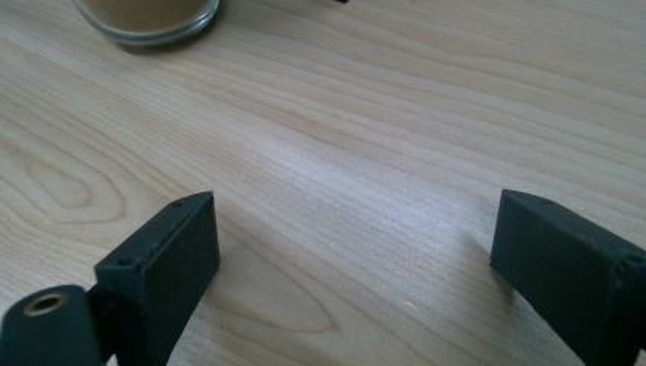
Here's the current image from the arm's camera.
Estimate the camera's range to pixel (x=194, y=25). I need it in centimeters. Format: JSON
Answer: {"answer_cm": 13.8}
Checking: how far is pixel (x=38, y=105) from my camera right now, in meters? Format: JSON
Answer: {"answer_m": 0.131}
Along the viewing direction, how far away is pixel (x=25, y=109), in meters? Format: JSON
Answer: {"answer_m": 0.130}
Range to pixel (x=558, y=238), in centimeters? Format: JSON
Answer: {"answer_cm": 6.4}
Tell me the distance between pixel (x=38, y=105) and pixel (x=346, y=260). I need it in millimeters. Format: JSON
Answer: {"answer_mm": 135}
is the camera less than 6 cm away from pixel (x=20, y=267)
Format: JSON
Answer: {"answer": false}
